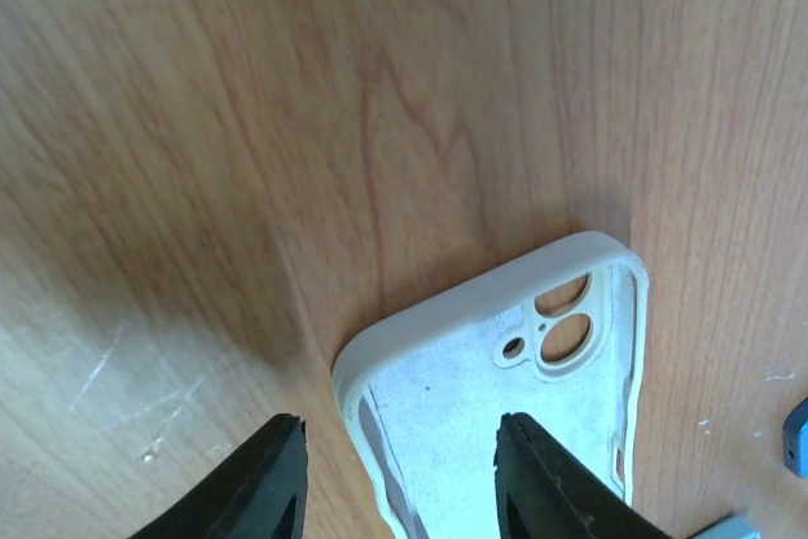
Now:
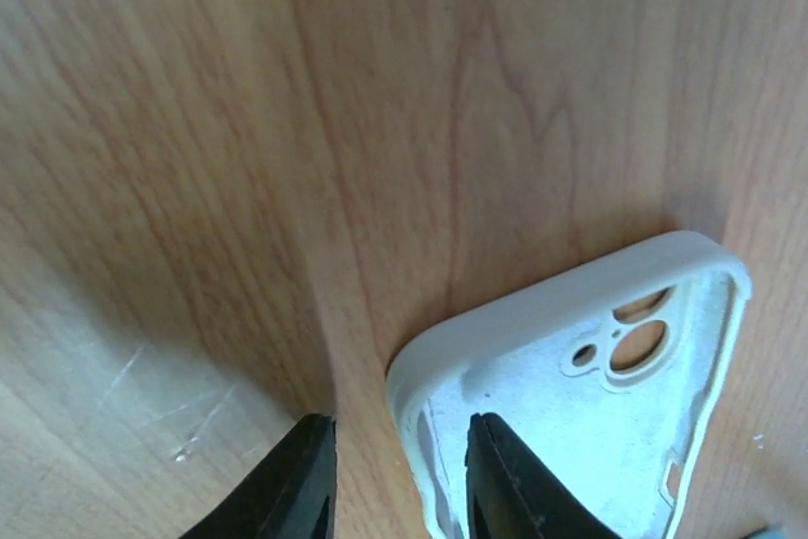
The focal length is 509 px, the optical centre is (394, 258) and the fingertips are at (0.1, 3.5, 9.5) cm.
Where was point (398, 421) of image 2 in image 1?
[343, 415]
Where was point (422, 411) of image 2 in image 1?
[366, 405]
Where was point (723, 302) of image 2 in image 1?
[630, 293]
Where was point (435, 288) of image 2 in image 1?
[368, 292]
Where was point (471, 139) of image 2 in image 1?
[383, 162]
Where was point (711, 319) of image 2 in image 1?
[624, 309]
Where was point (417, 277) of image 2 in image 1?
[350, 283]
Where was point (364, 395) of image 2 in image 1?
[313, 393]
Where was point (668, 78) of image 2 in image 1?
[552, 102]
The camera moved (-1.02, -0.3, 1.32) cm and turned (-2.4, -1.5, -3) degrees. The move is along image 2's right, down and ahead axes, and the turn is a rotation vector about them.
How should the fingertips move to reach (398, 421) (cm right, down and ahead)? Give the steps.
Same point in image 1: (343, 415)
Lens distortion: small
With the camera's turn undone = (343, 415) rotated by (2.4, 1.5, 3) degrees = (349, 389)
Parallax in x = 349 - 398 = -49 px
Pixels from centre = 349 - 394 = -45 px
Depth = (focal length · move right - pixels from centre · move ahead) / parallax = (509 · (-1.02) - (-45) · 1.32) / (-49) = (-519.18 - (-59.4)) / (-49) = -459.78 / (-49) = 9.4 cm
Right of the camera = (x - centre x) · depth / focal length = (398 - 394) · 9.4 / 509 = 0.1 cm
Down from the camera = (y - centre y) · depth / focal length = (421 - 258) · 9.4 / 509 = 3.0 cm
Offset = (right, down, depth) - fingertips = (0.1, 3.0, 9.4) - (0.1, 3.5, 9.5) = (0.0, -0.5, -0.1) cm
Would closing now pinch that exact spot? yes
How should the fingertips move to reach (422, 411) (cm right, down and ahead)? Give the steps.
Same point in image 1: (366, 405)
Lens distortion: small
With the camera's turn undone = (366, 405) rotated by (2.4, 1.5, 3) degrees = (373, 381)
Parallax in x = 373 - 422 = -49 px
Pixels from centre = 373 - 394 = -21 px
Depth = (focal length · move right - pixels from centre · move ahead) / parallax = (509 · (-1.02) - (-21) · 1.32) / (-49) = (-519.18 - (-27.72)) / (-49) = -491.46 / (-49) = 10.0 cm
Right of the camera = (x - centre x) · depth / focal length = (422 - 394) · 10.0 / 509 = 0.6 cm
Down from the camera = (y - centre y) · depth / focal length = (411 - 258) · 10.0 / 509 = 3.0 cm
Offset = (right, down, depth) - fingertips = (0.6, 3.0, 10.0) - (0.1, 3.5, 9.5) = (0.5, -0.5, 0.5) cm
Would closing now pinch that exact spot? maybe
